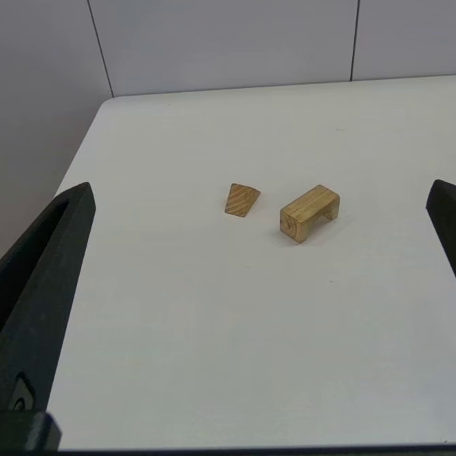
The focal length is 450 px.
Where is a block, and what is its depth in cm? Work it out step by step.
Position in the image: (315, 203)
Edge pixels: (283, 232), (335, 193)
Size in pixels = sqrt((335 - 283)**2 + (232 - 193)**2) = 65 px
Real size ~ 6.8 cm
Depth = focal length * real size / size in pixels = 450 * 6.8 / 65 = 47.1 cm
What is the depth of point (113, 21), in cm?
66.9
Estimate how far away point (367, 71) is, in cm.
72.1
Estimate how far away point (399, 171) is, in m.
0.535
